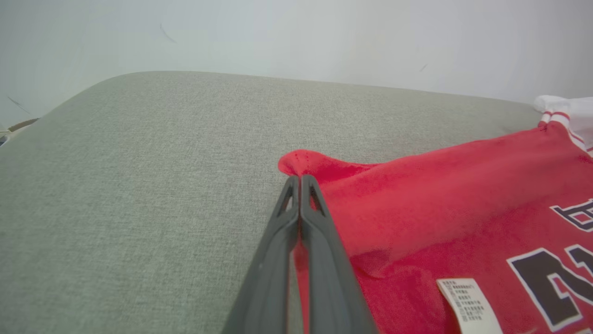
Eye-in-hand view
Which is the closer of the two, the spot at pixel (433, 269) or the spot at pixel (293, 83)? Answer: spot at pixel (433, 269)
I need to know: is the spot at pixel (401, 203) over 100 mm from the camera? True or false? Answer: True.
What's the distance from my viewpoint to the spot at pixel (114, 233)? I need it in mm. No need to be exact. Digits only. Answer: 136
